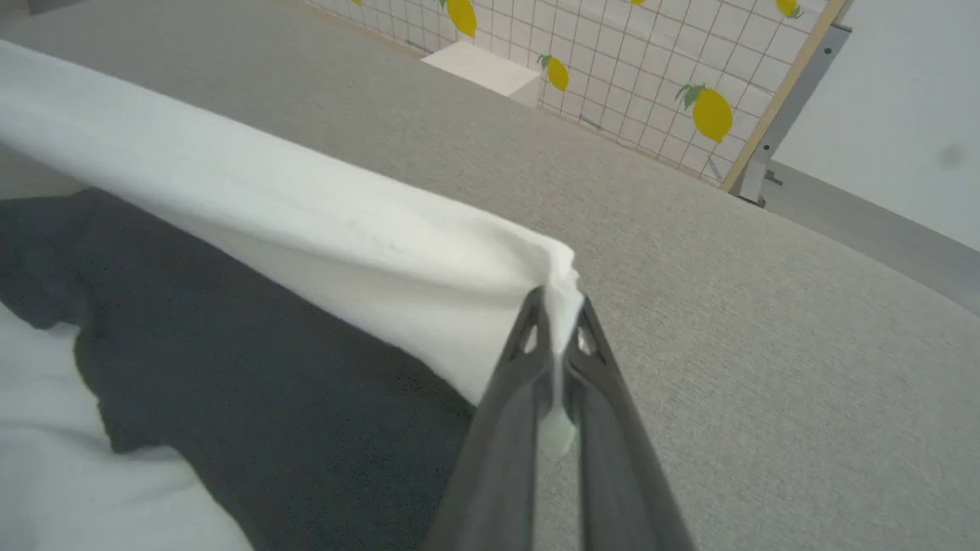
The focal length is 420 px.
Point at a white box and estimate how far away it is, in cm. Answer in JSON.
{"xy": [492, 71], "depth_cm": 91.8}
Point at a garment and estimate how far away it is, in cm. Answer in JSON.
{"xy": [311, 419], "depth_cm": 19.3}
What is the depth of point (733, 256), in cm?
32.4
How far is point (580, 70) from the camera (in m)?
0.89
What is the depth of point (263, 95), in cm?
35.7
